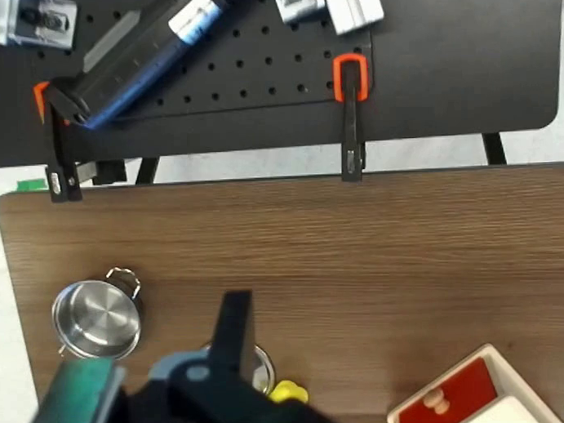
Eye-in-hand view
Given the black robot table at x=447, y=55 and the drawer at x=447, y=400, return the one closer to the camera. The black robot table.
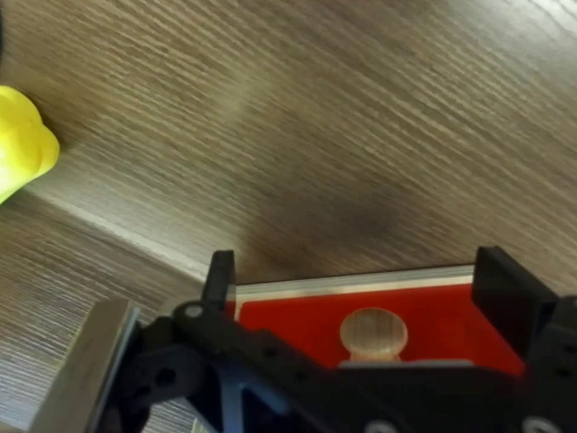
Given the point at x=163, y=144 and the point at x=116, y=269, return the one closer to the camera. The point at x=163, y=144.
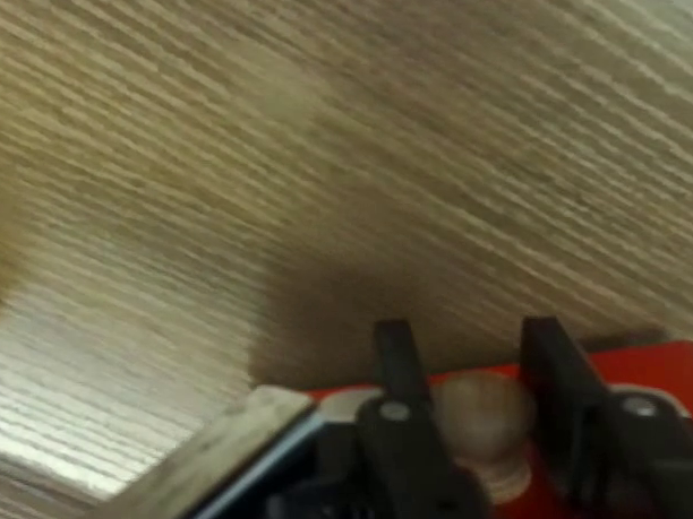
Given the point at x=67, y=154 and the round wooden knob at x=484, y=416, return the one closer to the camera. The round wooden knob at x=484, y=416.
